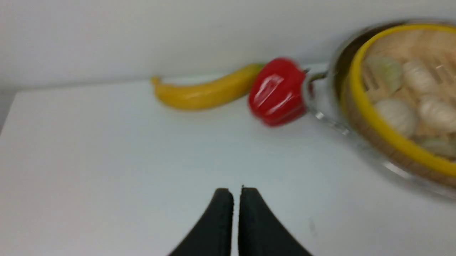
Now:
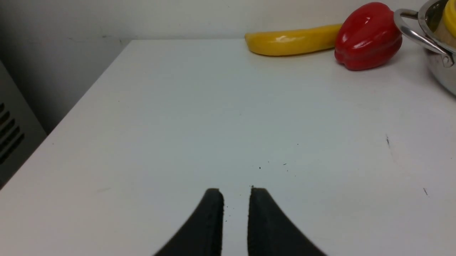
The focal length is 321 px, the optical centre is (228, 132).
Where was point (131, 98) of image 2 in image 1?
[28, 201]
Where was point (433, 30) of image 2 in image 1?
[343, 90]
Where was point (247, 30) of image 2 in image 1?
[152, 72]
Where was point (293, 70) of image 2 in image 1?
[208, 130]
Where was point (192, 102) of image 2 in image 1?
[100, 199]
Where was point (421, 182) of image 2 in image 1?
out of view
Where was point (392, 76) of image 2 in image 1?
[306, 131]
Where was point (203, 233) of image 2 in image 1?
on the gripper
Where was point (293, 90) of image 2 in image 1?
[209, 164]
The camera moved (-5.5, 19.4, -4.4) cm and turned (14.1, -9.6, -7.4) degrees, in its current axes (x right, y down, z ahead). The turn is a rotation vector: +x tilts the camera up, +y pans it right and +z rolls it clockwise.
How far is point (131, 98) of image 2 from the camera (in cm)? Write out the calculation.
Match in image 1: (28, 201)
Lens distortion: small
Corrected for the turn = (28, 201) rotated by (-14.1, 9.6, 7.4) degrees = (73, 256)
Shift in y = 256 - 98 = 158 px
Pixels from centre = 256 - 132 = 124 px
Depth = (focal length * move down - pixels from centre * move ahead) / shift = (321 * 19.4 - 124 * (-4.4)) / 158 = (6227.4 - (-545.6)) / 158 = 6773 / 158 = 42.9 cm
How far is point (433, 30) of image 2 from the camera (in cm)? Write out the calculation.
Match in image 1: (343, 90)
Lens distortion: small
Corrected for the turn = (343, 90) rotated by (-14.1, 9.6, 7.4) degrees = (409, 189)
Shift in y = 189 - 30 = 159 px
Pixels from centre = 189 - 132 = 57 px
Depth = (focal length * move down - pixels from centre * move ahead) / shift = (321 * 19.4 - 57 * (-4.4)) / 159 = (6227.4 - (-250.8)) / 159 = 6478.2 / 159 = 40.7 cm
